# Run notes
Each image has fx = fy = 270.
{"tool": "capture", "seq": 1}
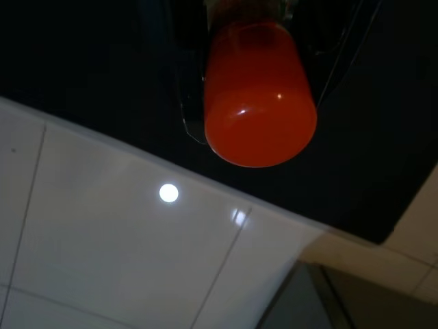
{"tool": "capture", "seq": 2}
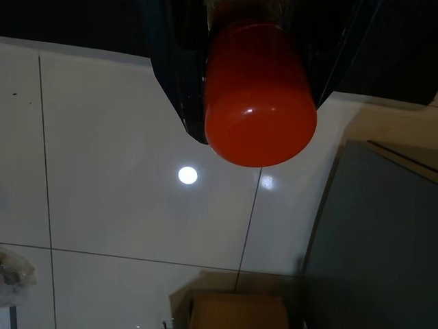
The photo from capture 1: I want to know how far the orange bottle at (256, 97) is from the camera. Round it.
0.06 metres
